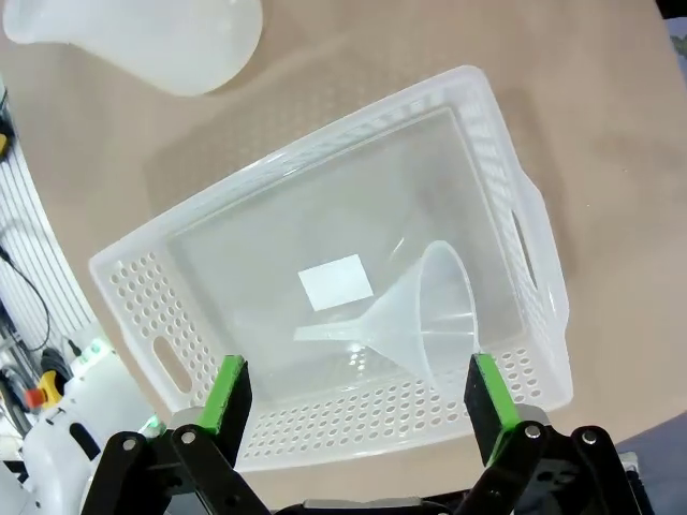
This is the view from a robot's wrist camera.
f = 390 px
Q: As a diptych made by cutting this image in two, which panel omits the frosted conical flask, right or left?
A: right
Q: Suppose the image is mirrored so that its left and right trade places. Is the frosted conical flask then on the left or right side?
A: right
